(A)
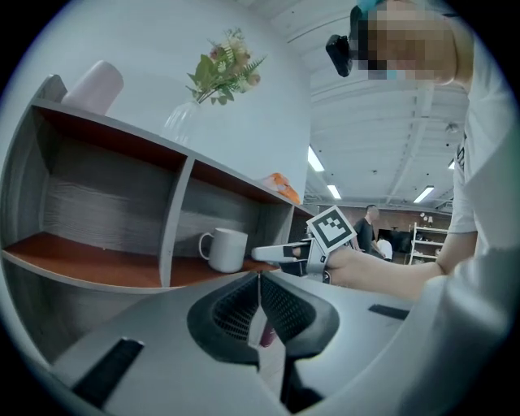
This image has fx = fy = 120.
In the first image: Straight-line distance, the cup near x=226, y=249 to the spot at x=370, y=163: 3.400 meters.
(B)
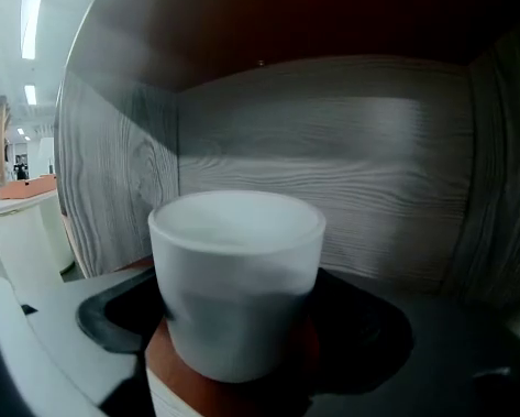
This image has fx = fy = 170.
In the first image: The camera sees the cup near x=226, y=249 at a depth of 0.256 meters.
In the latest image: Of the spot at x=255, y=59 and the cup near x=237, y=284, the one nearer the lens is the cup near x=237, y=284.
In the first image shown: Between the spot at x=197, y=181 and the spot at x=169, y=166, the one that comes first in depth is the spot at x=169, y=166.
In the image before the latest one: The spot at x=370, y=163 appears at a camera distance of 2.146 meters.
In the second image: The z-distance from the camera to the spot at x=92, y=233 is 0.113 meters.
